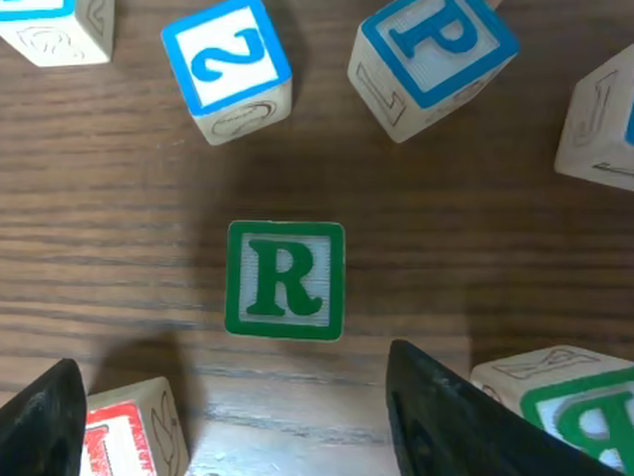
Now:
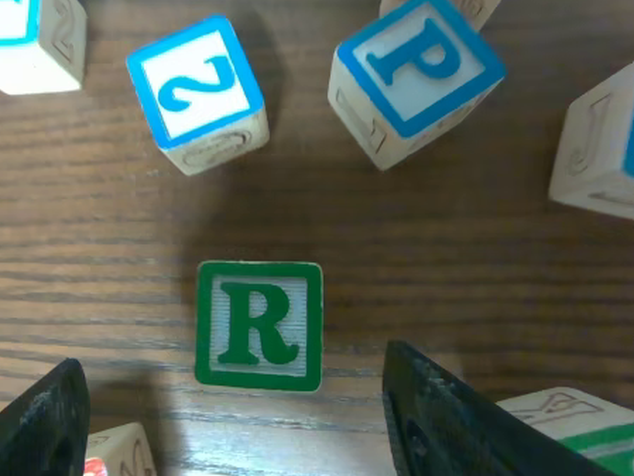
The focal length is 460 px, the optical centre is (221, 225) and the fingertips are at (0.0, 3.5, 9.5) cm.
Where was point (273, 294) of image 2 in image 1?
[298, 251]
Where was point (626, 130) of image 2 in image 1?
[629, 103]
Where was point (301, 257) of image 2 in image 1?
[323, 219]
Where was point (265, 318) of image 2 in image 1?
[291, 273]
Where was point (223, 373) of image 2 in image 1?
[251, 323]
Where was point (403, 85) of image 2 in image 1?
[423, 59]
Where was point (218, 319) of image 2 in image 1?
[247, 275]
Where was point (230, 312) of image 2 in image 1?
[259, 268]
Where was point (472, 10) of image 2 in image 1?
out of view
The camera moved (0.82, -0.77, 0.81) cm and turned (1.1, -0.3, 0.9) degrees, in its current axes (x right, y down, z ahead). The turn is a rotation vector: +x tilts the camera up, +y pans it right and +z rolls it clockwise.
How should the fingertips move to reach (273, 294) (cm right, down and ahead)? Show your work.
Same point in image 1: (298, 251)
Lens distortion: small
Corrected for the turn = (298, 251) rotated by (-1.1, 0.3, -0.9) degrees = (301, 259)
Shift in y = 259 − 294 = -35 px
Pixels from centre = 259 − 225 = 34 px
Depth = (focal length × move down − pixels from centre × move ahead) ÷ shift = (460 × (-0.77) − 34 × 0.81) ÷ (-35) = (-354.2 − 27.54) ÷ (-35) = -381.74 ÷ (-35) = 10.9 cm
Right of the camera = (x − centre x) × depth ÷ focal length = (273 − 221) × 10.9 ÷ 460 = 1.2 cm
Down from the camera = (y − centre y) × depth ÷ focal length = (294 − 225) × 10.9 ÷ 460 = 1.6 cm
Offset = (right, down, depth) − fingertips = (1.2, 1.6, 10.9) − (0.0, 3.5, 9.5) = (1.2, -1.9, 1.4) cm
Is that point where the fingertips would close? no
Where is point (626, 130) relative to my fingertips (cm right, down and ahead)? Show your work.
Same point in image 1: (629, 103)
Lens distortion: small
Corrected for the turn = (629, 103) rotated by (-1.1, 0.3, -0.9) degrees = (629, 105)
Shift in y = 105 − 130 = -25 px
Pixels from centre = 105 − 225 = -120 px
Depth = (focal length × move down − pixels from centre × move ahead) ÷ shift = (460 × (-0.77) − (-120) × 0.81) ÷ (-25) = (-354.2 − (-97.2)) ÷ (-25) = -257 ÷ (-25) = 10.3 cm
Right of the camera = (x − centre x) × depth ÷ focal length = (626 − 221) × 10.3 ÷ 460 = 9.1 cm
Down from the camera = (y − centre y) × depth ÷ focal length = (130 − 225) × 10.3 ÷ 460 = -2.1 cm
Offset = (right, down, depth) − fingertips = (9.1, -2.1, 10.3) − (0.0, 3.5, 9.5) = (9.1, -5.6, 0.8) cm
Is that point where the fingertips would close? no
